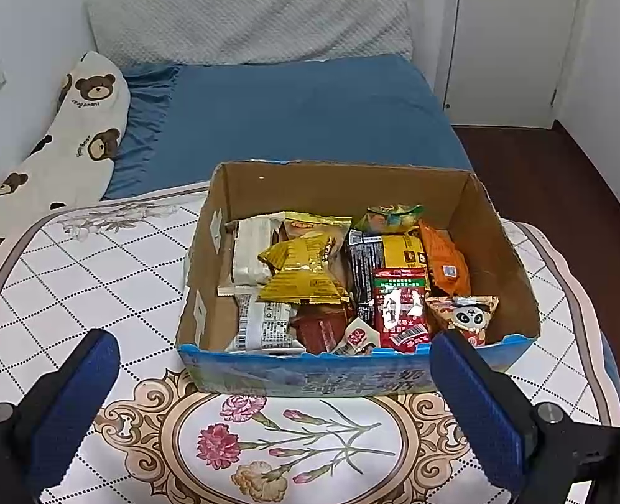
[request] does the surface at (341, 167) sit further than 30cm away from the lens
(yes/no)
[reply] Yes
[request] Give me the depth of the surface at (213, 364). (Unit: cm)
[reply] 30.0cm
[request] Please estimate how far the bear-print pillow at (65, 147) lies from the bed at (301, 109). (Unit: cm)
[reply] 83.4cm
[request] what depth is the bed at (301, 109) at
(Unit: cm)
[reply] 127.4cm
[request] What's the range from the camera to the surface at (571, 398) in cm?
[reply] 35.1cm
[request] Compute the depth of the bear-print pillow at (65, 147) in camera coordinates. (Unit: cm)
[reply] 105.0cm
